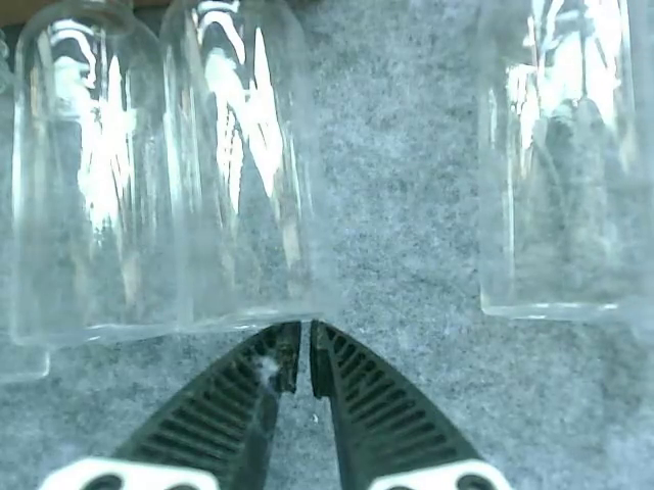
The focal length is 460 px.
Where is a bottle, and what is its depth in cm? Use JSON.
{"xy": [221, 51], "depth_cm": 13.2}
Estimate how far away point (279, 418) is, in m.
0.134
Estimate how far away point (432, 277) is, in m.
0.138
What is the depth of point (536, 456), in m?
0.127
